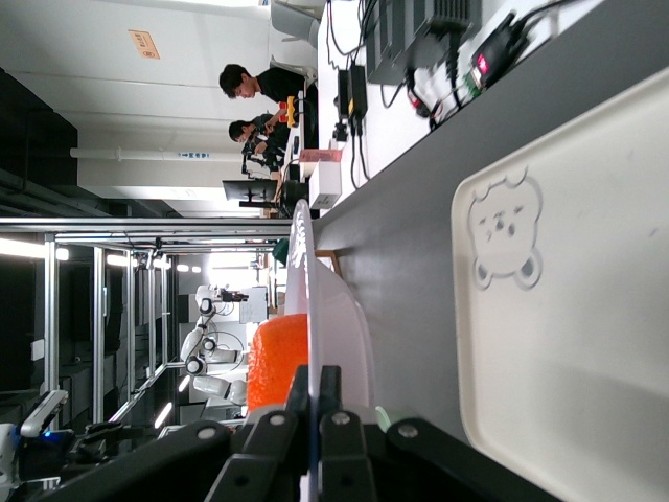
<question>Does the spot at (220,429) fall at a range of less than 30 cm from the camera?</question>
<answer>yes</answer>
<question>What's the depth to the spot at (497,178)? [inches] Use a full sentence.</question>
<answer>The camera is separated from the spot at (497,178) by 14.8 in.</answer>
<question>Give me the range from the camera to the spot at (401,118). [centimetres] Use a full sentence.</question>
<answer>The range from the camera to the spot at (401,118) is 66.0 cm.</answer>
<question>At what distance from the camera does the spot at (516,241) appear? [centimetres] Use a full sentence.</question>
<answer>The z-distance from the camera to the spot at (516,241) is 34.7 cm.</answer>
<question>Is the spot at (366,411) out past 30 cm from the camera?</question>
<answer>no</answer>
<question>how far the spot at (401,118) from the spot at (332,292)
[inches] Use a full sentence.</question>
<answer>A straight line from the spot at (401,118) to the spot at (332,292) would be 21.1 in long.</answer>
